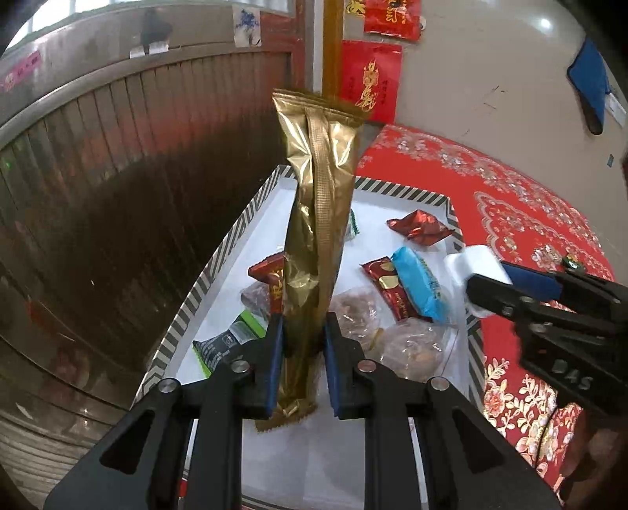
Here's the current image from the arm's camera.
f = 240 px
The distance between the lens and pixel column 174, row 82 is 23cm.
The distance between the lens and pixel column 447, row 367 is 16cm.
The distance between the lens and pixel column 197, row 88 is 27cm.
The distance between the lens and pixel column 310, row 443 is 12cm.
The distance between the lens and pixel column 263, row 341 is 9cm.
